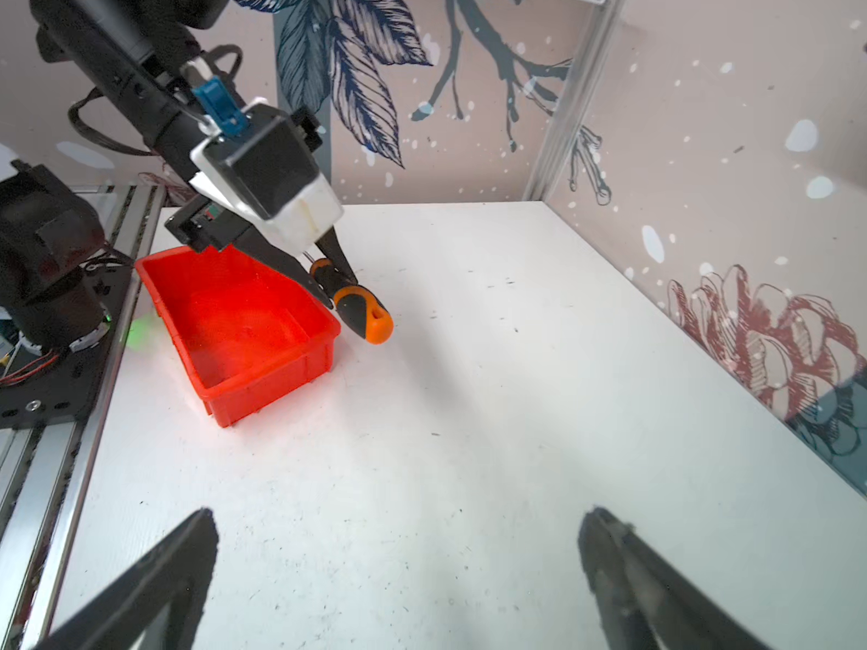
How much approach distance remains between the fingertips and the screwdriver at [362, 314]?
143 mm ahead.

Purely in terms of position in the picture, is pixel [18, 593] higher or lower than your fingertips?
In the picture, pixel [18, 593] appears lower than the fingertips.

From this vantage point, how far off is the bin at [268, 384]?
Its depth is about 335 mm.

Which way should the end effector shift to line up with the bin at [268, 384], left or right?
Left, as far as I can tell.

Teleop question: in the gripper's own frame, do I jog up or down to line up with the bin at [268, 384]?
The gripper should go down.

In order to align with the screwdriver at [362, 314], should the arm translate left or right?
Easy: left.

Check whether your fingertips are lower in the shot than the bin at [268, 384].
Yes.

